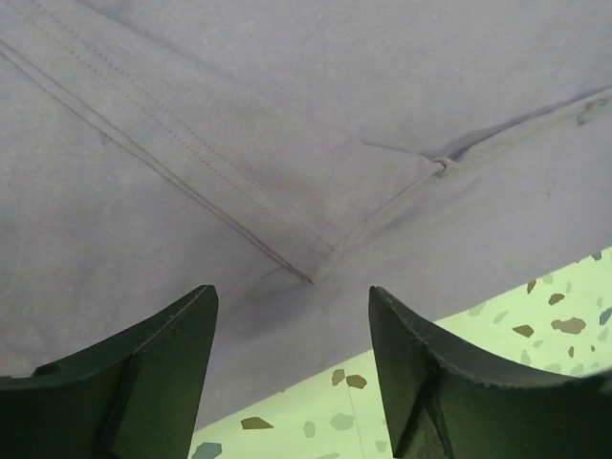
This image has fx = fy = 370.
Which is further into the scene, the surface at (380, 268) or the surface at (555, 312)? The surface at (555, 312)
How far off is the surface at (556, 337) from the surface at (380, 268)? 149 mm
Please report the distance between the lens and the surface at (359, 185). 194 mm
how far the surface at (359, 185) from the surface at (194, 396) 125 mm
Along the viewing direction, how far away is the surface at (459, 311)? 227 mm
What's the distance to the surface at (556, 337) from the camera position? 255 mm
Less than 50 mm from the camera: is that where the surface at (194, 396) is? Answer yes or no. No
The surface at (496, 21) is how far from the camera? 199 mm
